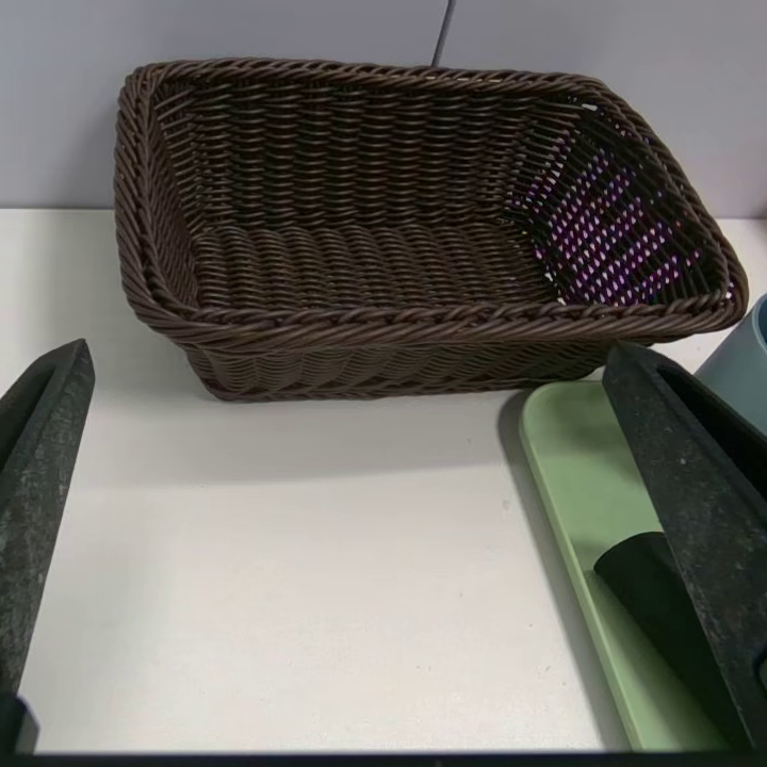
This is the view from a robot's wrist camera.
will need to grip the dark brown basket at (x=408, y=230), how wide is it 190 millimeters
